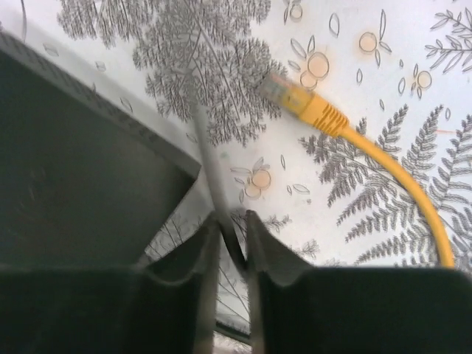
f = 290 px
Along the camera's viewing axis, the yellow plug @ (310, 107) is 12.7 centimetres out.
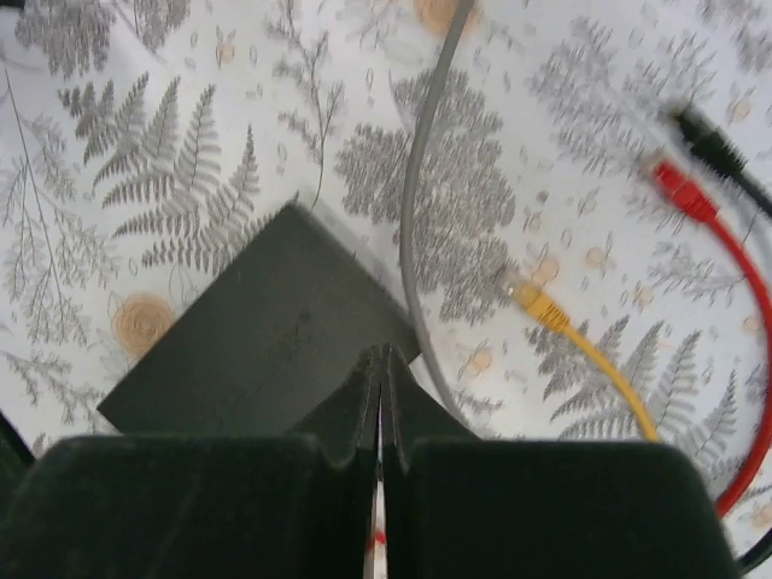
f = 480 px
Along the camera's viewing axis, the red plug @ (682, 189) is 23.1 centimetres out.
